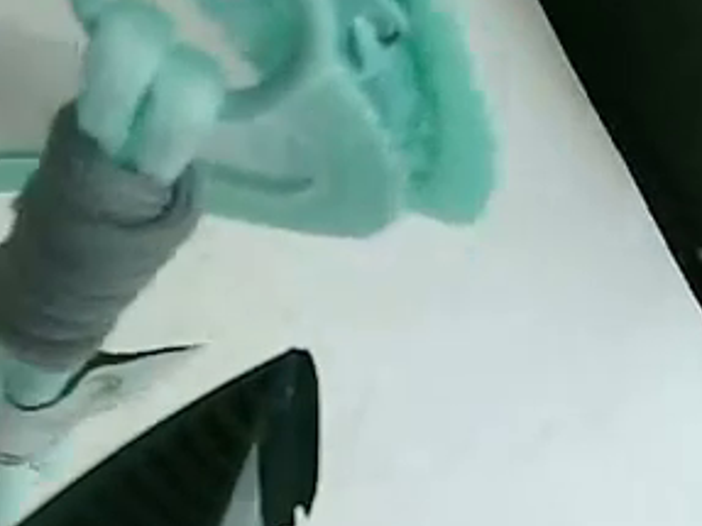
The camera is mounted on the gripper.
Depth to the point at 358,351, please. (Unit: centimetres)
43.2 centimetres
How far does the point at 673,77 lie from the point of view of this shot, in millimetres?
697 millimetres
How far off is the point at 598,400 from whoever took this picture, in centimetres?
51.1 centimetres
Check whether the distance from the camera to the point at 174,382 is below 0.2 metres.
No
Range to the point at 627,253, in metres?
0.559 metres
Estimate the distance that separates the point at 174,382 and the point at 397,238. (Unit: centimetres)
12.7 centimetres
